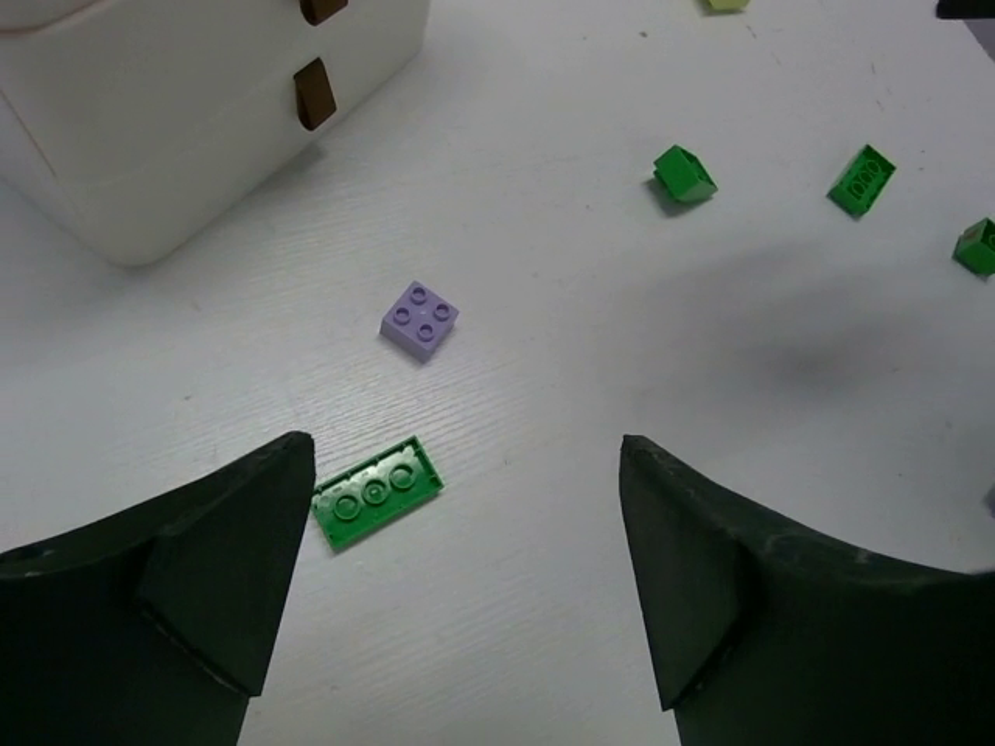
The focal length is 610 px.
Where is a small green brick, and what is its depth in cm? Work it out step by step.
Location: (389, 485)
Edge pixels: (319, 523), (430, 463)
Size in pixels = √((430 - 319)² + (523 - 463)²) = 126 px
Actual size ≈ 6.4 cm
Depth = focal length · actual size / size in pixels = 610 · 6.4 / 126 = 31.0 cm
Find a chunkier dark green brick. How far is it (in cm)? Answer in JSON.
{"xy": [681, 174], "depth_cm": 41.2}
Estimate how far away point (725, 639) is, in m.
0.08
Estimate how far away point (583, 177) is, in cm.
42.6
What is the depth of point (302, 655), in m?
0.29
